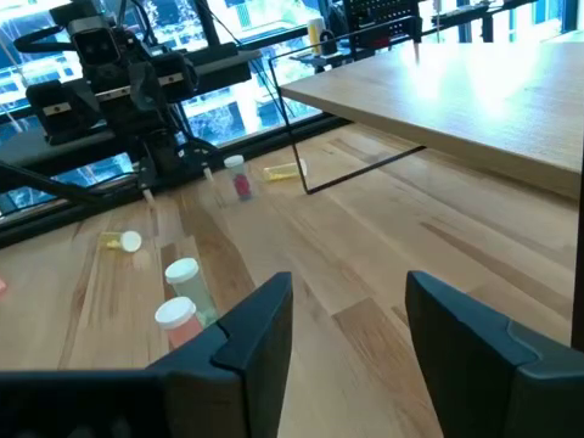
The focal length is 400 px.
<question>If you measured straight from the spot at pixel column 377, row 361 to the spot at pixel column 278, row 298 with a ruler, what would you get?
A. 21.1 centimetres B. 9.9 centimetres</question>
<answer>A. 21.1 centimetres</answer>
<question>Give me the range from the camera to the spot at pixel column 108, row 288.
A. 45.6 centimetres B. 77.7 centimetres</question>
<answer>A. 45.6 centimetres</answer>
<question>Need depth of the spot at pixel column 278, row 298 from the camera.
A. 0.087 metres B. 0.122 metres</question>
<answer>A. 0.087 metres</answer>
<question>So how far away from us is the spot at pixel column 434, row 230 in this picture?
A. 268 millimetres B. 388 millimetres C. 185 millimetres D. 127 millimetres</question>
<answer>B. 388 millimetres</answer>
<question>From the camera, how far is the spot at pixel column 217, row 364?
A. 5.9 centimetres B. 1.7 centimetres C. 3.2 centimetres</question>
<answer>A. 5.9 centimetres</answer>
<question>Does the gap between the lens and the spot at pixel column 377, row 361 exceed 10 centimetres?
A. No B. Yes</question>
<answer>B. Yes</answer>
